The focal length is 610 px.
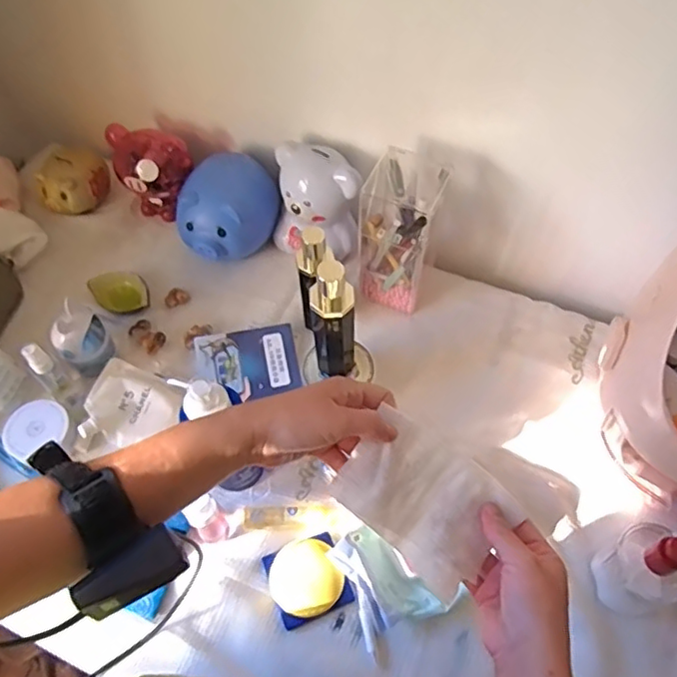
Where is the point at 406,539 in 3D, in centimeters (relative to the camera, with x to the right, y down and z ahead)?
(5.3, 15.6, 47.4)

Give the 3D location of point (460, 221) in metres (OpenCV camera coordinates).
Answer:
(0.169, -0.162, 0.845)

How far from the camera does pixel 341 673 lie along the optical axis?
24.62 inches

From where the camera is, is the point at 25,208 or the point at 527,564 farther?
the point at 25,208

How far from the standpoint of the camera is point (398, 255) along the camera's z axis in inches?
31.86

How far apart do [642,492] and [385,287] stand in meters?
0.40

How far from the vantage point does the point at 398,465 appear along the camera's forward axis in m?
0.48

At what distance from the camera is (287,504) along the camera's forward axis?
71.9 cm

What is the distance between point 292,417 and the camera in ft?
1.45

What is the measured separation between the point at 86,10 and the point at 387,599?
3.486 feet

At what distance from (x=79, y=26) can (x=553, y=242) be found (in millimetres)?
888

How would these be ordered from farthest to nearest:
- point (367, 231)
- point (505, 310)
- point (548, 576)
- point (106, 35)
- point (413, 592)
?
point (106, 35)
point (505, 310)
point (367, 231)
point (413, 592)
point (548, 576)

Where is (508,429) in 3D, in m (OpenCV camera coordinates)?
(0.213, 0.114, 0.767)

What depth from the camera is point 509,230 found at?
2.792 feet

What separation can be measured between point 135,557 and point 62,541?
46mm

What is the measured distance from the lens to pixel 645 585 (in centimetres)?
60.4

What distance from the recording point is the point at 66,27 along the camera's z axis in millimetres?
1056

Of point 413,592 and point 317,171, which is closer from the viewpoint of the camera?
point 413,592

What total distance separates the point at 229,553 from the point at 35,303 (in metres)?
0.46

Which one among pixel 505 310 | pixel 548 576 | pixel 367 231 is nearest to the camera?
pixel 548 576

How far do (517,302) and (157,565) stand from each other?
650 millimetres

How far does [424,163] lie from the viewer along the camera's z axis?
77.6 centimetres

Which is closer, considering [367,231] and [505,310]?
[367,231]
